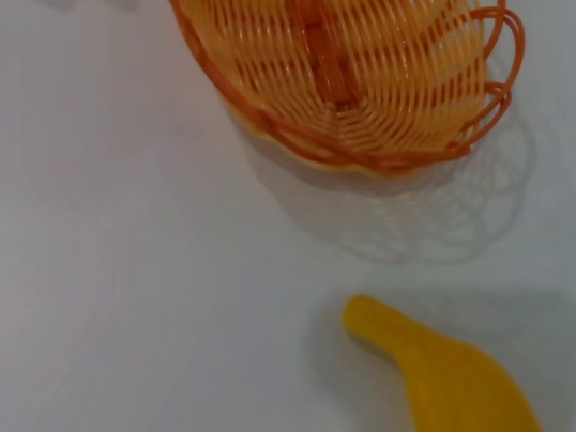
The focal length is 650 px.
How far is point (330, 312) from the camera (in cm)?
22.5
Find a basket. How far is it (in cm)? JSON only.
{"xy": [346, 58], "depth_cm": 27.0}
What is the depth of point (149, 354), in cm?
20.9
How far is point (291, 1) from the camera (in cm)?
27.8
